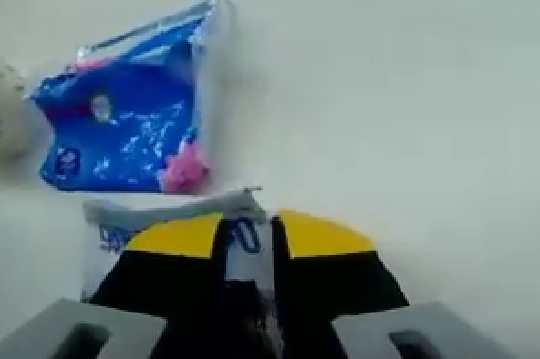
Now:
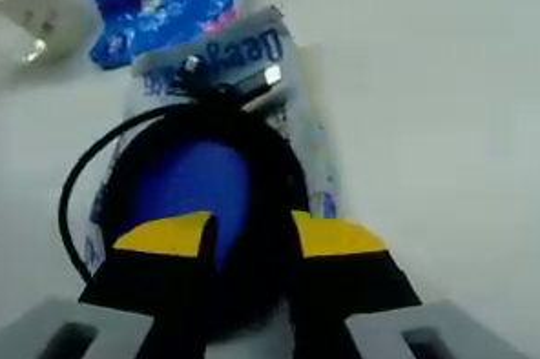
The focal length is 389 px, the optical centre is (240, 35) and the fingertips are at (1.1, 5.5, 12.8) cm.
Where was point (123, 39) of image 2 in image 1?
[75, 155]
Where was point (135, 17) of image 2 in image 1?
[87, 128]
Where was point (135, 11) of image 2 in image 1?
[86, 121]
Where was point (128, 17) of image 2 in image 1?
[79, 127]
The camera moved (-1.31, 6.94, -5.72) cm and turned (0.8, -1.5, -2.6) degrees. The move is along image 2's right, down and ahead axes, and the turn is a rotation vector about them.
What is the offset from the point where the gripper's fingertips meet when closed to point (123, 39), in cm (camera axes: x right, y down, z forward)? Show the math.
In image 1: (75, 155)
Lens distortion: too large to triangulate
Depth ≈ 27.2 cm
Right of the camera ≈ -8.5 cm
Down from the camera ≈ 0.3 cm
Offset = (right, down, depth) - fingertips = (-8.5, 0.3, 27.2) - (1.1, 5.5, 12.8) = (-9.6, -5.2, 14.4) cm
If I closed now, would that point be between the fingertips? no
